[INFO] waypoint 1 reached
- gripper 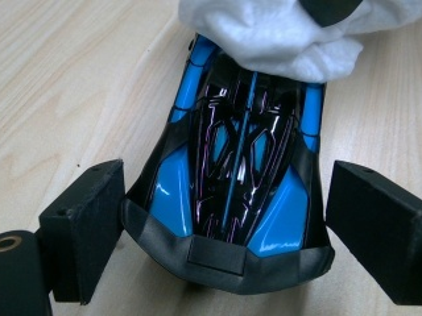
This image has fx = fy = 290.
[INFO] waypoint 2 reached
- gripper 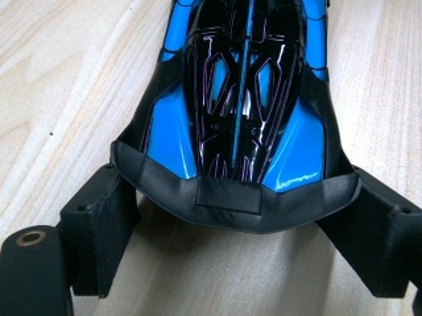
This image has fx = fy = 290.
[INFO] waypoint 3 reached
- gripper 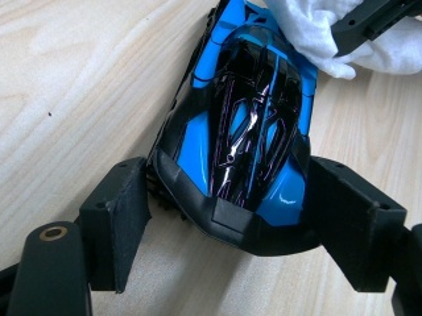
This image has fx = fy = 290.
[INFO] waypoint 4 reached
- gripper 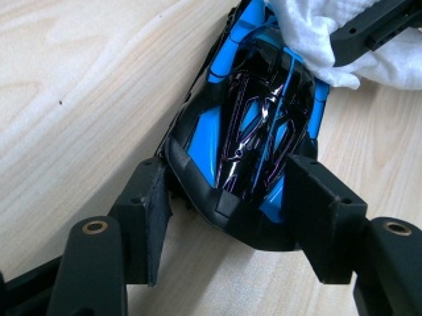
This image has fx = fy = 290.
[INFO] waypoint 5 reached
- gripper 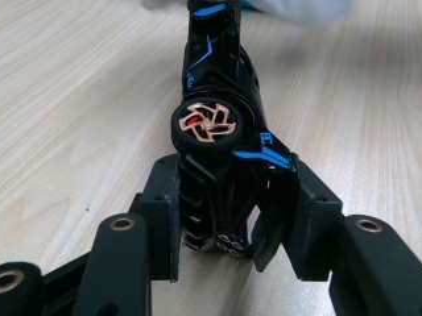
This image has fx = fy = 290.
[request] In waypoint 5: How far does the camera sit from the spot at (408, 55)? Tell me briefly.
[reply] Estimated at 23cm.
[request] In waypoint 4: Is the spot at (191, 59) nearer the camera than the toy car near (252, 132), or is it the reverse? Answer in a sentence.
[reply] I'd say the toy car near (252, 132).
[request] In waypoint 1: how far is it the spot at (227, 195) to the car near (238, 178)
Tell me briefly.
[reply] Close to 1cm.
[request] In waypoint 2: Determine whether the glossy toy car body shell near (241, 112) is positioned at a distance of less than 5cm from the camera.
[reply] no
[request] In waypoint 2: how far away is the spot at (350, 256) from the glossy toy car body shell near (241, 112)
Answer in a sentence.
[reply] It's about 5cm.
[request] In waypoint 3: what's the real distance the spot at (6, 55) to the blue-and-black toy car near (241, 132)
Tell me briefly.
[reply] roughly 10cm
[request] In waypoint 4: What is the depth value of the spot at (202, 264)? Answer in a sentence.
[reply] Its depth is about 11cm.
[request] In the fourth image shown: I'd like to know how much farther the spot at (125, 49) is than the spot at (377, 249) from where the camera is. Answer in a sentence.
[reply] The spot at (125, 49) is 8cm farther back.
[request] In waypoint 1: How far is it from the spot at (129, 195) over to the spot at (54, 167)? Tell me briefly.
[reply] Best guess: 6cm.
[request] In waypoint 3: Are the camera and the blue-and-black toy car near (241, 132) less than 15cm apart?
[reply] yes
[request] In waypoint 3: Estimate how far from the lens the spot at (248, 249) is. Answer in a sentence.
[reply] The spot at (248, 249) sits about 9cm away.
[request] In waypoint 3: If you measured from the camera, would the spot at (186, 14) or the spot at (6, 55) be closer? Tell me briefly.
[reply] Closer: the spot at (6, 55)
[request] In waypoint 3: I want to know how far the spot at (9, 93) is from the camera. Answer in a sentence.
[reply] It's 11cm away.
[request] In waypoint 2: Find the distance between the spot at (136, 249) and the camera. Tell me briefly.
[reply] About 10cm from the camera.
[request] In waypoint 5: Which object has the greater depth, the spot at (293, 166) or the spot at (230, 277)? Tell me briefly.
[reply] The spot at (230, 277), by depth.
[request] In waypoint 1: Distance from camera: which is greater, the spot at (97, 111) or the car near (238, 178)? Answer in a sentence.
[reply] The spot at (97, 111) is farther.
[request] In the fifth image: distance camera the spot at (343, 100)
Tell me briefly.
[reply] 19cm.
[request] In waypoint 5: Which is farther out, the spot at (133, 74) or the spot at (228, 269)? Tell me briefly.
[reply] The spot at (133, 74), by depth.
